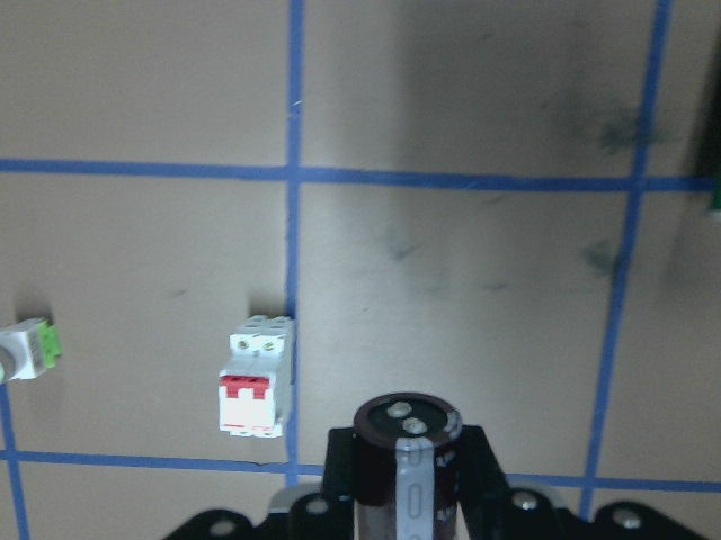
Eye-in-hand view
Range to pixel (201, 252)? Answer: 0.392 metres
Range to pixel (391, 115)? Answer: 0.363 metres
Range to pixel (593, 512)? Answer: 0.427 metres
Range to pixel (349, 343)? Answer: 0.403 metres
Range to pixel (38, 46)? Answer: 0.363 metres
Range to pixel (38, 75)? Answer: 0.367 metres
